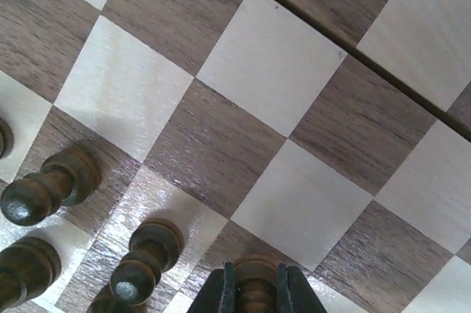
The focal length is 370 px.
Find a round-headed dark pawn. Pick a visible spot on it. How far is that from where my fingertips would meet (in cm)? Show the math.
Where the fingertips would meet: at (254, 286), depth ≈ 9.6 cm
Round-headed dark pawn: at (68, 177), depth ≈ 9.8 cm
Ahead = object depth - fingertip depth = 9.8 - 9.6 = 0.2 cm
Right of the fingertips ≈ -5.0 cm
Down from the fingertips ≈ -2.8 cm
Total distance = sqrt(ahead^2 + right^2 + down^2) = sqrt(0.2^2 + (-5.0)^2 + (-2.8)^2) = 5.7 cm
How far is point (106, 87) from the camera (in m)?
0.10
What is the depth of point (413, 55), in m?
0.10
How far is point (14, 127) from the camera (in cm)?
10.6
